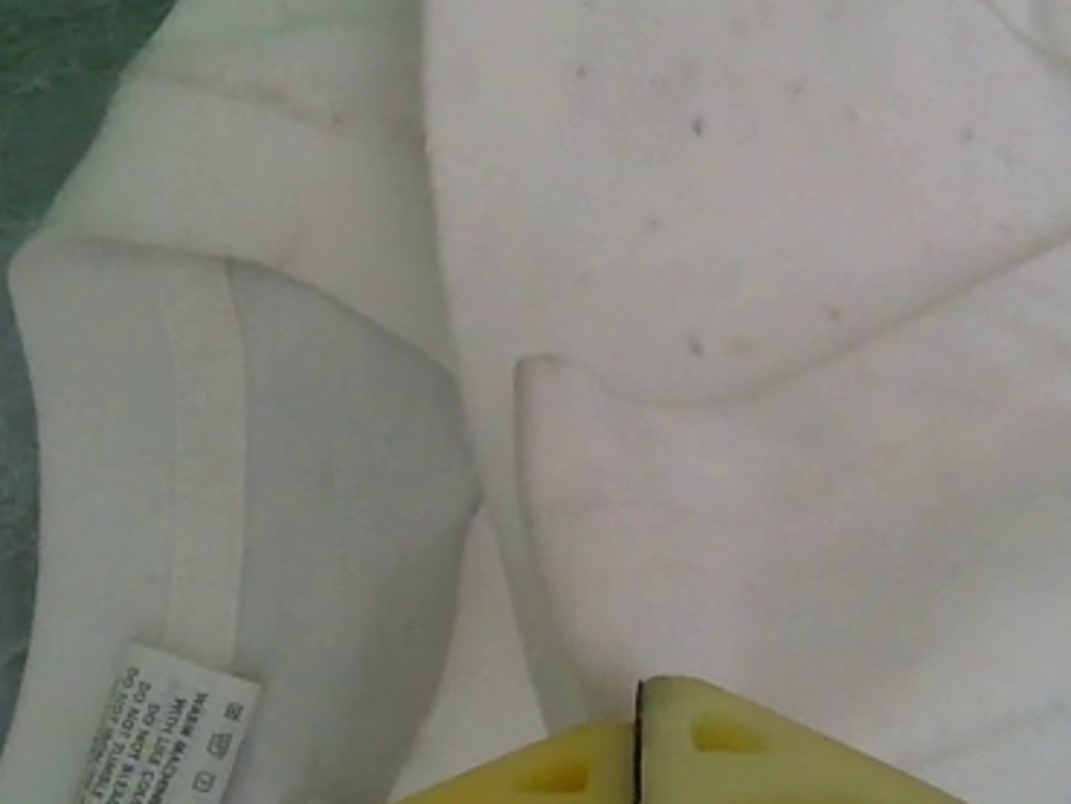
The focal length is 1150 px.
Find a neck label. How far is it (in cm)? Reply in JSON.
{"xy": [166, 767], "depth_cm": 15.9}
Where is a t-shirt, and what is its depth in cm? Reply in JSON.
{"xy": [872, 210], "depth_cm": 18.4}
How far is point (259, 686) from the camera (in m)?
0.16
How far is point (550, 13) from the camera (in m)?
0.17
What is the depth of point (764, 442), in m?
0.17
